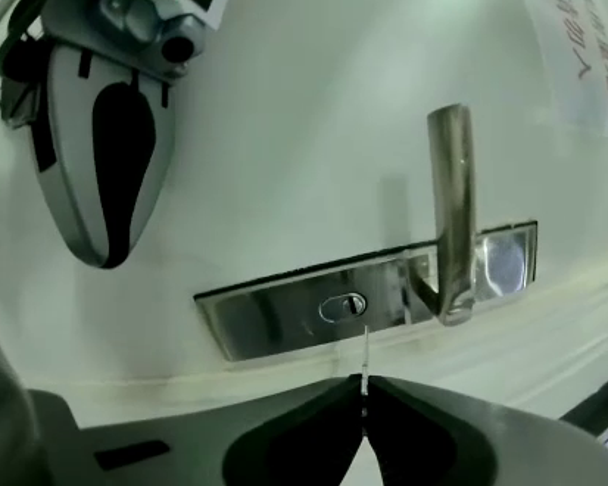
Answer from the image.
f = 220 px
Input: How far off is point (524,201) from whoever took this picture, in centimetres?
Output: 14.6 centimetres.
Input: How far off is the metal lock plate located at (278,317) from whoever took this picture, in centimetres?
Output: 18.6 centimetres.
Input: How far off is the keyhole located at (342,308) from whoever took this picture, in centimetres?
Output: 17.7 centimetres.
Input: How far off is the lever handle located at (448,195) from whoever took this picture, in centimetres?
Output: 10.5 centimetres.
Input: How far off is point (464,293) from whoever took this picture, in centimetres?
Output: 11.6 centimetres.
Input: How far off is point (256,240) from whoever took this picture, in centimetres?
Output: 18.5 centimetres.
